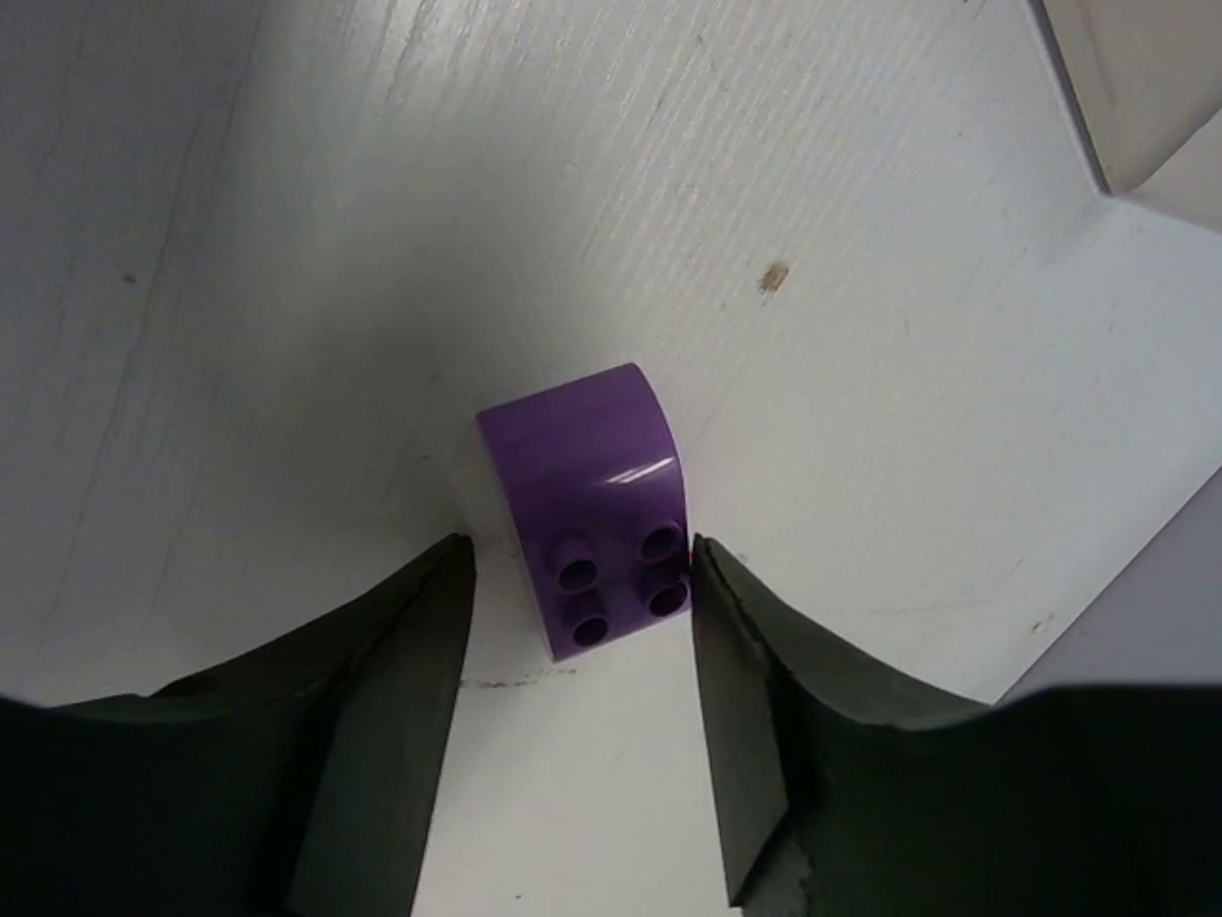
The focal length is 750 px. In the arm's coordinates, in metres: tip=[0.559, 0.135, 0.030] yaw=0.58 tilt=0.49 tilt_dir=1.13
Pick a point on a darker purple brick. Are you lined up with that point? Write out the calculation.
Darker purple brick: at (583, 480)
Where the gripper would land: (580, 553)
Error right in the image ≈ -0.002 m
Error up in the image ≈ 0.025 m
Image right, in the arm's axes = (cos(yaw), sin(yaw)) = (cos(0.58), sin(0.58)) = (0.836, 0.548)
Image up, in the arm's axes = (-sin(yaw), cos(yaw)) = (-0.548, 0.836)
Move = error right × image right + error up × image up = -0.002 × (0.836, 0.548) + 0.025 × (-0.548, 0.836) = (-0.015, 0.020) m
Target = tip + move = (0.559, 0.135) + (-0.015, 0.020) = (0.544, 0.155) m
Length of the move = √((-0.015)² + 0.020²) = 0.025 m
Lined up (within 0.02 m)? 0.025 ≥ 0.02, so no
